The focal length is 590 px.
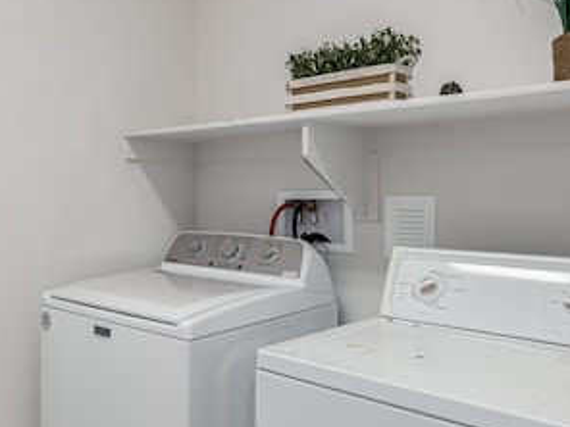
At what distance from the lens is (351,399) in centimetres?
106

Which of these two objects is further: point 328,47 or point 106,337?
point 328,47

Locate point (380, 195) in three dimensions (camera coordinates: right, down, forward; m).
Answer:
(0.28, -0.06, 1.82)

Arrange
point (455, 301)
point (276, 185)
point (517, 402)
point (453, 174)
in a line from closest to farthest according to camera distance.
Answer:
1. point (517, 402)
2. point (455, 301)
3. point (453, 174)
4. point (276, 185)

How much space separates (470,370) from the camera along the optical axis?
111 cm

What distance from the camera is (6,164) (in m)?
1.68

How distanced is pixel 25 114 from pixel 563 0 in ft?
4.74

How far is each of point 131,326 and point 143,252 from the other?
0.71 metres

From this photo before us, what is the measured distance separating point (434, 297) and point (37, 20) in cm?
140

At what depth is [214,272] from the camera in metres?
1.86

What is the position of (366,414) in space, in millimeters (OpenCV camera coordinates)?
(133, 339, 1044)

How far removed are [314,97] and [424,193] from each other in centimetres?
42

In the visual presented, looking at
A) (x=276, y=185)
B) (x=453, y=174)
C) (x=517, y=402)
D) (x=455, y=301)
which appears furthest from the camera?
(x=276, y=185)

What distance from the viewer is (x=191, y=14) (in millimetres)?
2283

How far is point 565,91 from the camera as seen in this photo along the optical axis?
4.04ft

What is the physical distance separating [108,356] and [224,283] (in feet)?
1.32

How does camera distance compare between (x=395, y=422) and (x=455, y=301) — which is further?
(x=455, y=301)

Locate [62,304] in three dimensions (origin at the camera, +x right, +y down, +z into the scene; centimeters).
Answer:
(-62, 25, 161)

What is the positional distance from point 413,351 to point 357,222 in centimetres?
68

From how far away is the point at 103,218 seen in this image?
1966mm

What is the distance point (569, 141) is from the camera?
150 centimetres

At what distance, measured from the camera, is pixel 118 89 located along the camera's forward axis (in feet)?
6.58

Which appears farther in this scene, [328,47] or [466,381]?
[328,47]
